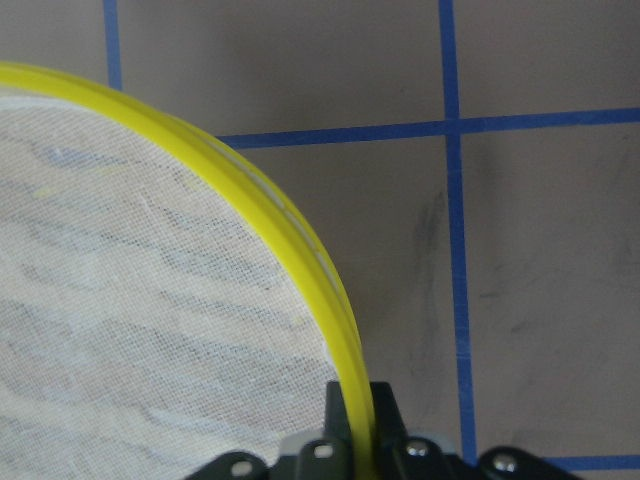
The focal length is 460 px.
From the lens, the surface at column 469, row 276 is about 33 cm away.
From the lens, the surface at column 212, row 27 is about 33 cm away.
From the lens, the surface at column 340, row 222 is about 33 cm away.
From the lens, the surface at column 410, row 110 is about 33 cm away.
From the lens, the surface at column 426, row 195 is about 33 cm away.
